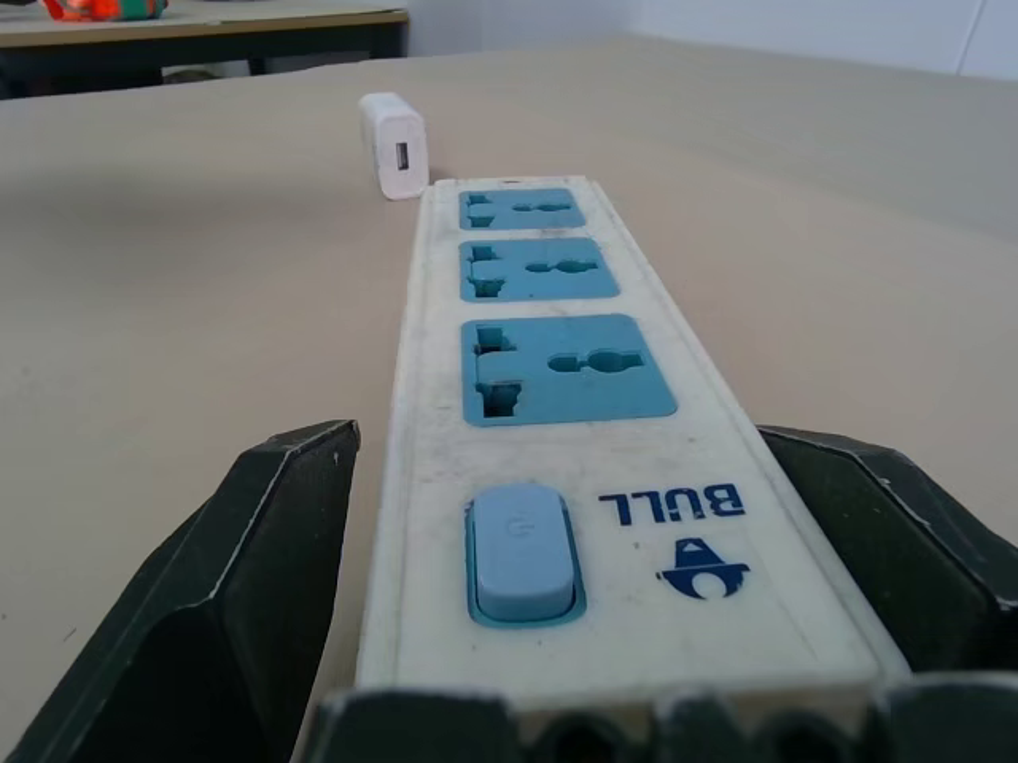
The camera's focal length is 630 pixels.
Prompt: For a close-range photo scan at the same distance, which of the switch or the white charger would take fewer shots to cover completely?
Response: the switch

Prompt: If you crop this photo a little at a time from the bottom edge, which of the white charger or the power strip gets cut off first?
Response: the power strip

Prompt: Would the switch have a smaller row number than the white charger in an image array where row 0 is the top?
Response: no

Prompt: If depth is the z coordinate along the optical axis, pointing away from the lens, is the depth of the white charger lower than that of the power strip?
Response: no

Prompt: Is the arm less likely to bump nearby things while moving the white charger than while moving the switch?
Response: no

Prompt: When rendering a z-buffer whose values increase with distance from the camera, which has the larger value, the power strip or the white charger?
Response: the white charger

